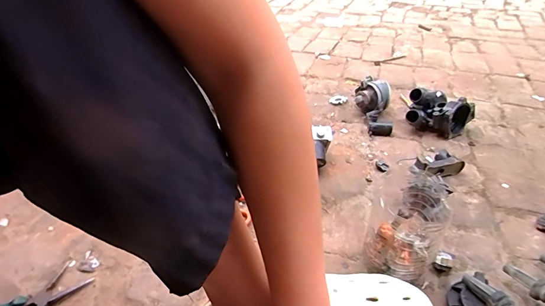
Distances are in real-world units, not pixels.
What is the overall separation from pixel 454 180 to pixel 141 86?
0.72 metres

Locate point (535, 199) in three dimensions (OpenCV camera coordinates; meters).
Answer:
(0.507, 0.091, 0.664)

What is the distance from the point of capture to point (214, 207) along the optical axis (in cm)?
23.6

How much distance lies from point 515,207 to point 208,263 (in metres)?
0.66

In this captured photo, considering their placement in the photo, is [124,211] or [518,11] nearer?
[124,211]

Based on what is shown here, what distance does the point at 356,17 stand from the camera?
191.5cm

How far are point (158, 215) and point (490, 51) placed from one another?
1.62 metres

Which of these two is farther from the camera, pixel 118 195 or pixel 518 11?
pixel 518 11

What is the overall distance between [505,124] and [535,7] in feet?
5.17

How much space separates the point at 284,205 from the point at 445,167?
580mm

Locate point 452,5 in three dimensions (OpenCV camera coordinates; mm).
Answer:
(1187, -973, 2266)

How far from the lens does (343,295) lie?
374 mm

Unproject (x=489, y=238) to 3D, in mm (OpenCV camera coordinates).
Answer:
(377, 150, 598)

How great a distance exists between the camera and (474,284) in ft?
1.57

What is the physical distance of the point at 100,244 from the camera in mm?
586

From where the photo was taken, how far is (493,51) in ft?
4.60

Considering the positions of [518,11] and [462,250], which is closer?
[462,250]

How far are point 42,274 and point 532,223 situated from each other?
0.84 meters

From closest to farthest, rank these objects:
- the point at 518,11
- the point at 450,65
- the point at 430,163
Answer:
the point at 430,163, the point at 450,65, the point at 518,11

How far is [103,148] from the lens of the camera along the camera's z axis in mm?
182

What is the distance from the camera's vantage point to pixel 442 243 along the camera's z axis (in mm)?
591

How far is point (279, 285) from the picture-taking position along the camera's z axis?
273mm

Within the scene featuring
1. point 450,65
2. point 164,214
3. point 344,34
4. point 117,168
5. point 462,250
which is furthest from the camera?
point 344,34
